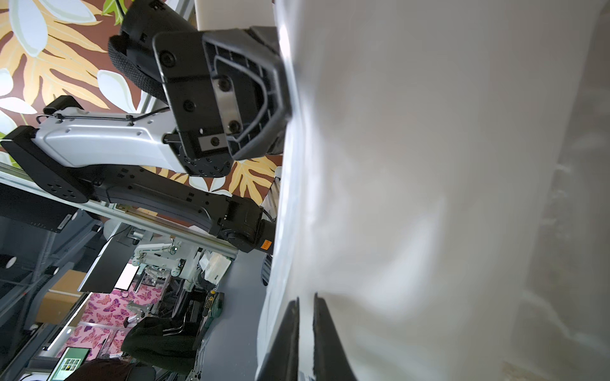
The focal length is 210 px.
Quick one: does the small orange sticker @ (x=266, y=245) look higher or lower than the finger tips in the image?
In the image, the small orange sticker @ (x=266, y=245) appears higher than the finger tips.
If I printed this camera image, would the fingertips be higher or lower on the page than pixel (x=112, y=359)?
In the camera image, the fingertips appear higher than pixel (x=112, y=359).
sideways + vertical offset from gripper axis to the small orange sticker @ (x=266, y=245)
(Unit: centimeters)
You'd move 8.3 cm left and 21.5 cm down.
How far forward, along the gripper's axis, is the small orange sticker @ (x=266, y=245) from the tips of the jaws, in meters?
Close to 0.296 m.
